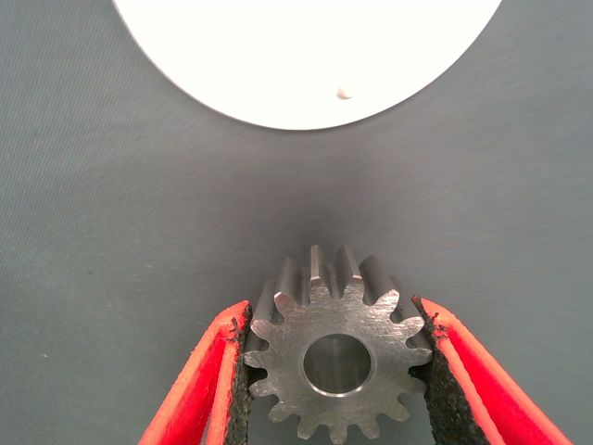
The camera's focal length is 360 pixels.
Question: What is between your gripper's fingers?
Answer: a metal gear

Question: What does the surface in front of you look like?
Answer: It is a plain, dark grey surface.

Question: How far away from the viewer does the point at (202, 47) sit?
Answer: 0.115 m.

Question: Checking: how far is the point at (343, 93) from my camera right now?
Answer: 0.117 m.

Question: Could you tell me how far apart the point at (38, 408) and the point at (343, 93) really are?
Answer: 0.178 m.

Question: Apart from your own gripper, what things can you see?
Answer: a toothed metal gear and a round white object

